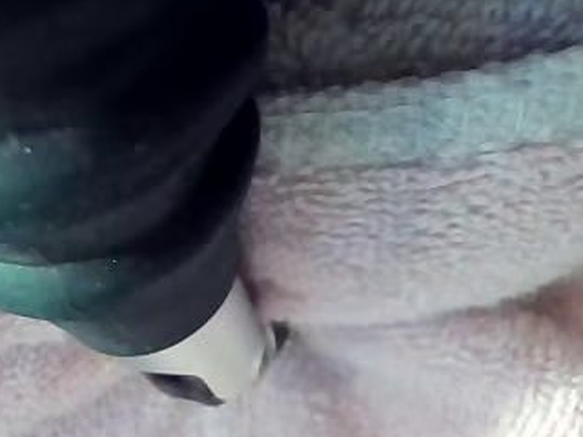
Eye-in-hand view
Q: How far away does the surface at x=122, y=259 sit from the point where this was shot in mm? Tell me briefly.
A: About 63mm.
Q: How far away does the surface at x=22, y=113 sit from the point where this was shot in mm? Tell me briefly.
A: About 50mm.
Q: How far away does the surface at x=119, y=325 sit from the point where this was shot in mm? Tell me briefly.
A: About 65mm.
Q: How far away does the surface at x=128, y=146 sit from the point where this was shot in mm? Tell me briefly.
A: About 57mm.
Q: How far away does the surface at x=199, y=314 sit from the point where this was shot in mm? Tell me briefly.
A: About 66mm.
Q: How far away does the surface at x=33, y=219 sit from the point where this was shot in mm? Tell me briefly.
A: About 57mm.
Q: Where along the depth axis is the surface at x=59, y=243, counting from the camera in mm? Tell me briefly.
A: Close to 60mm.
